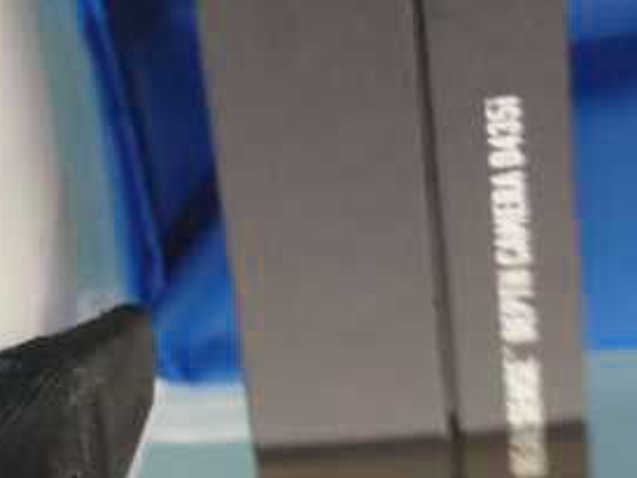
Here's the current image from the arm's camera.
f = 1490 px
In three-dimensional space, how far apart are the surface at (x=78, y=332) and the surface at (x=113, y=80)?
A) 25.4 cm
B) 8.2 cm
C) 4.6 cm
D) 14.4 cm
D) 14.4 cm
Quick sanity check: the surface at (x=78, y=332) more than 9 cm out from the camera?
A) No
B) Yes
B) Yes
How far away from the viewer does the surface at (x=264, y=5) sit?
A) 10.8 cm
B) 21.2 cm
B) 21.2 cm
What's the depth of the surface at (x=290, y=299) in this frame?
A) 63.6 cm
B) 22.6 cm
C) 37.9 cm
B) 22.6 cm
